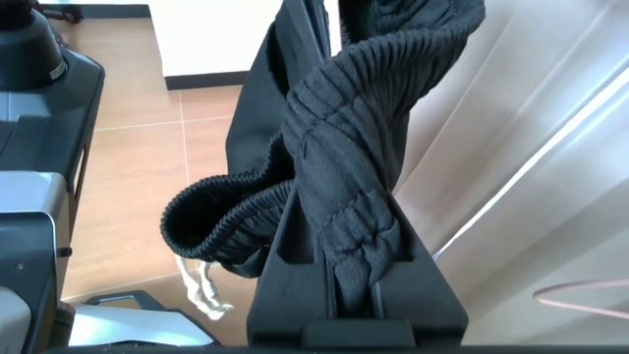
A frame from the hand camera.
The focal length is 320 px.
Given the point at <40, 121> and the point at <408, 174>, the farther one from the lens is the point at <408, 174>.
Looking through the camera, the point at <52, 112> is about 400 millimeters away.
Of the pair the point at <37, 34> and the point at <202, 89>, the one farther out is the point at <202, 89>.
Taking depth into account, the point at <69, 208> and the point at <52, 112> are 136 millimeters apart.
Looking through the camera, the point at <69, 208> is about 361 millimeters away.
